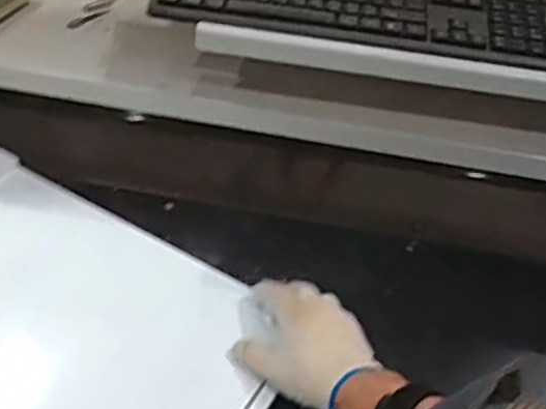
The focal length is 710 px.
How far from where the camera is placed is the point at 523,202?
1146 mm

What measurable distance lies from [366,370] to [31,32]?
582 mm

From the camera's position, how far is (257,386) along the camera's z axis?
0.678m

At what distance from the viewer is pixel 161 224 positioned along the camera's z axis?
2.742 feet

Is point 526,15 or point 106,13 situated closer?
point 526,15

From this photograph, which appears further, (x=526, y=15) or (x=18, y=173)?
(x=18, y=173)

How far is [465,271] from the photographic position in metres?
0.852

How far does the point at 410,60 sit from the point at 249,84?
0.199m

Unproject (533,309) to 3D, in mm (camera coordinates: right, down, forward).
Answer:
(298, 118, 840)

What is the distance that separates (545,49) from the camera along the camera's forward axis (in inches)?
29.20

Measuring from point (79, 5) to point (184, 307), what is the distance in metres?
0.450

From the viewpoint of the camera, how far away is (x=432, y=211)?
118.4 centimetres

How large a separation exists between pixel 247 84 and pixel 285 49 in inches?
4.44

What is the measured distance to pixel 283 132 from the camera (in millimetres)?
813

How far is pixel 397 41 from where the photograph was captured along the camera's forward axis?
72.7cm

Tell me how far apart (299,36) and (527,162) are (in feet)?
0.985

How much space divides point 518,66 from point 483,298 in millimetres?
271

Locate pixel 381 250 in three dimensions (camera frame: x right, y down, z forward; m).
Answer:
(0.130, 0.053, 0.861)

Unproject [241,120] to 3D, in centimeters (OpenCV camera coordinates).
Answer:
(-3.6, -9.7, 80.6)

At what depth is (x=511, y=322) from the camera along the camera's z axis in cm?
82.8
